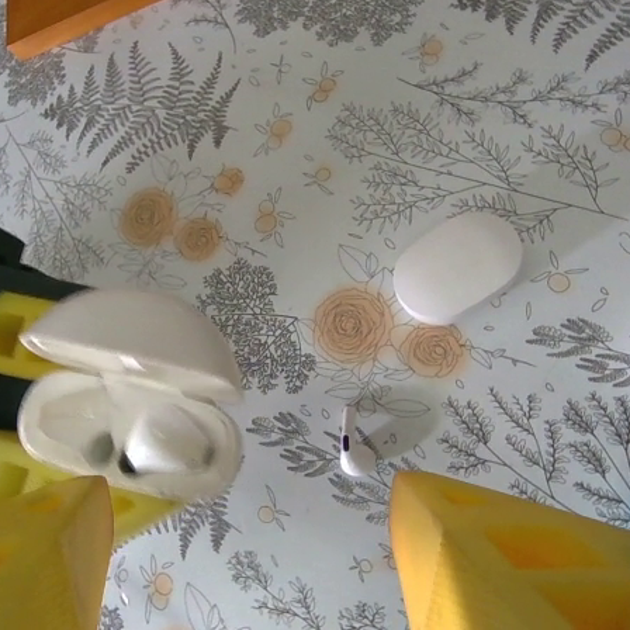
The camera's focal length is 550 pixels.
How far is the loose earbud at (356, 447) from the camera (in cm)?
25.9
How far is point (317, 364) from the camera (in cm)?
28.4
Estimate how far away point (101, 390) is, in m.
0.119
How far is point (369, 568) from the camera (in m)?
0.251
